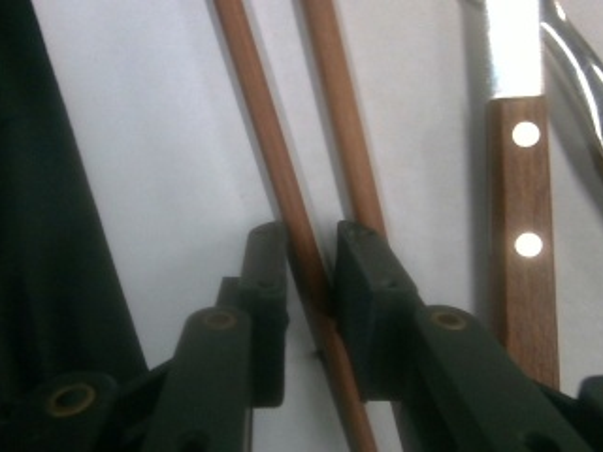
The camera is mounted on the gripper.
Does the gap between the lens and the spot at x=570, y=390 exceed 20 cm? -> No.
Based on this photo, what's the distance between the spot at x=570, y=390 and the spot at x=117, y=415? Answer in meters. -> 0.121 m
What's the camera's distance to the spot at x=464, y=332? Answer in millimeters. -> Its depth is about 66 mm.
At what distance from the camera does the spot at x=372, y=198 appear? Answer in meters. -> About 0.111 m from the camera.
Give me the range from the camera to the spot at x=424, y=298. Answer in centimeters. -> About 11.5 cm from the camera.
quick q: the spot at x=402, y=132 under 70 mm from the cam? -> No.
